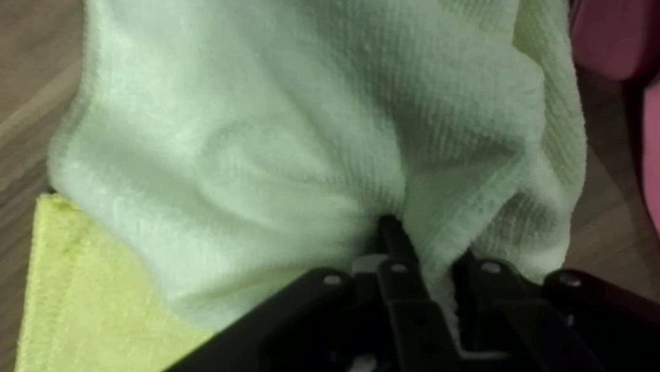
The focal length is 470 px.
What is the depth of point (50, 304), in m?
0.187
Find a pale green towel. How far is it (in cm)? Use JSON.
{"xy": [266, 124], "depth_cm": 16.0}
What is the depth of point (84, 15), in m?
0.170
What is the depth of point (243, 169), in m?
0.163
